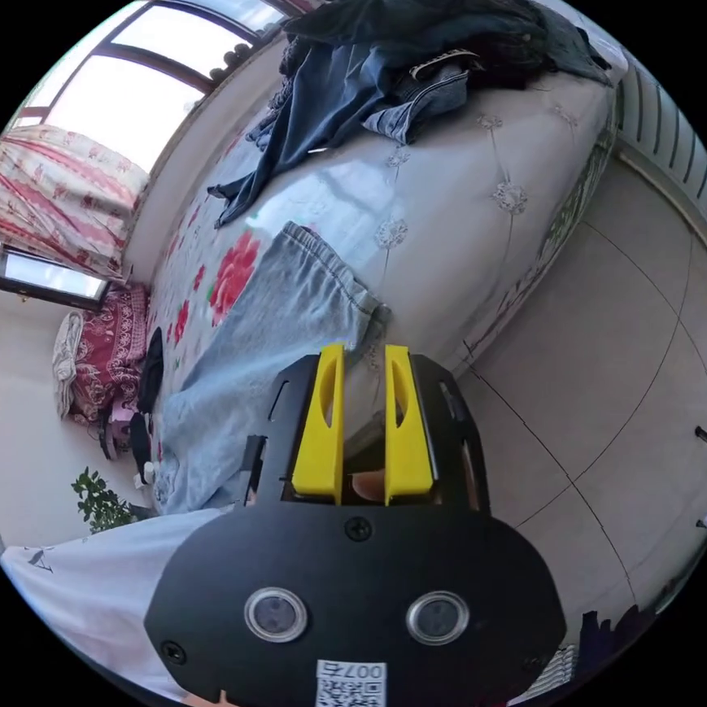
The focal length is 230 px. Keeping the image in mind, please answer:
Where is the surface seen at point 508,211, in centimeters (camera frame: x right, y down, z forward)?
(12.4, -11.3, 13.6)

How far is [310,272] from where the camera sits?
0.229m

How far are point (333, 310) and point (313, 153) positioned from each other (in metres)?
0.316

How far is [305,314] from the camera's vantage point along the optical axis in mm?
222

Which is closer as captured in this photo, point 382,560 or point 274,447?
point 382,560

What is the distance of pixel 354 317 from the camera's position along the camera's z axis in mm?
183

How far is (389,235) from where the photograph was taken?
183 mm

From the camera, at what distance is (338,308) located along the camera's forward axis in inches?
7.78

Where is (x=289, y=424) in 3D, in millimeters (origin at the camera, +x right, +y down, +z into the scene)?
(-23, 25, 76)

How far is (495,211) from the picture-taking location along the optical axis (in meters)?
0.139

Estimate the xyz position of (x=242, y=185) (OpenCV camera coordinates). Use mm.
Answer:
(-267, -404, 422)

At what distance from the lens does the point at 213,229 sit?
0.540 meters

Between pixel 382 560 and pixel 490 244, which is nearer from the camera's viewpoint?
pixel 382 560

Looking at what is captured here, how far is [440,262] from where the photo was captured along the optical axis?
157 mm

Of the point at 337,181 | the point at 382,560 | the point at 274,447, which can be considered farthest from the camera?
the point at 337,181

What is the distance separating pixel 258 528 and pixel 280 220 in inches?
14.42

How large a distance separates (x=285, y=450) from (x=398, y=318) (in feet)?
0.429

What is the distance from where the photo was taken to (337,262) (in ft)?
0.693

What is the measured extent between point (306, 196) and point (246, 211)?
0.723 ft

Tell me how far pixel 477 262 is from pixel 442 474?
5.99 inches

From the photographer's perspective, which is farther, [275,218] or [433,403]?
[275,218]

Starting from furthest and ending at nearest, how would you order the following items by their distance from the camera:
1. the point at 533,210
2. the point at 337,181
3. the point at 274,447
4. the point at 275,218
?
the point at 275,218, the point at 337,181, the point at 533,210, the point at 274,447

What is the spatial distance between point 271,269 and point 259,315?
60mm
